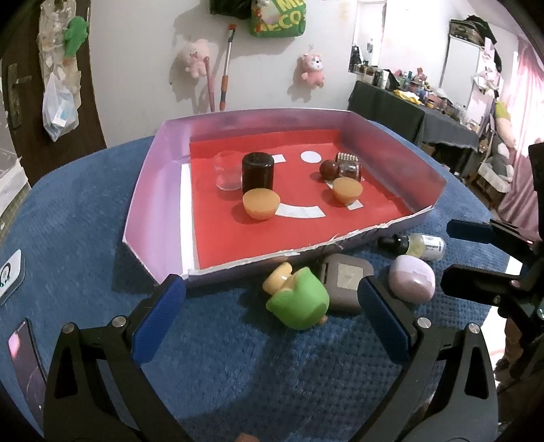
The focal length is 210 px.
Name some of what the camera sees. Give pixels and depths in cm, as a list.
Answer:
- tray [150, 190]: 17.1 cm

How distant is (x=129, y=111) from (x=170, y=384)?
144.5 cm

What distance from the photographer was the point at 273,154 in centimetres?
31.3

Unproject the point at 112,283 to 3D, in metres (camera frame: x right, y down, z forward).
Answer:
(-0.145, 0.061, 0.147)

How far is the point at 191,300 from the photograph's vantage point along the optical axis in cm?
15.0

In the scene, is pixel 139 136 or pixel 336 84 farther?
pixel 336 84

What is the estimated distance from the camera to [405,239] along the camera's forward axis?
18.2 cm

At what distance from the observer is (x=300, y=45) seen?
1.014m

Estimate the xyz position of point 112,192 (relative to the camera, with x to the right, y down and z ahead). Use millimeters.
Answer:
(-224, -35, 235)

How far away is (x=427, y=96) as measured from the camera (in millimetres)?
1176

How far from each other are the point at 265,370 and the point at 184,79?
1.378 m

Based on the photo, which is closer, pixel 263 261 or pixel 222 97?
pixel 263 261

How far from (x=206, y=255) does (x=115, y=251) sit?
10.3 centimetres

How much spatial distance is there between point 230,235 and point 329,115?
267 mm

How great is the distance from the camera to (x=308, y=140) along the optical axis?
1.090 feet

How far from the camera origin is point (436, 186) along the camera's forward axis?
198 mm

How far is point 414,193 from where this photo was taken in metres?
0.238

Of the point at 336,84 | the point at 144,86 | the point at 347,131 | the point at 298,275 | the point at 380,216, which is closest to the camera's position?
the point at 298,275
